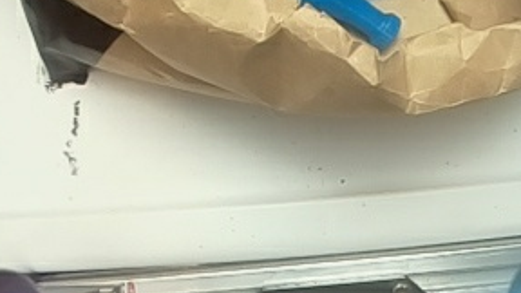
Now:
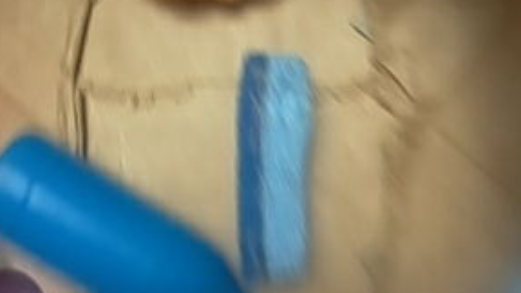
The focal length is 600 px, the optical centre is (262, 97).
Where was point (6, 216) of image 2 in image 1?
out of view
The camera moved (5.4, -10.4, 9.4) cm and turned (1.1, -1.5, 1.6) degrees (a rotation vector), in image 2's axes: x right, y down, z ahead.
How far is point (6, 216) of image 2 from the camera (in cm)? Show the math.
Same point in image 1: out of view, so can't triangulate
Estimated depth ≈ 16.9 cm
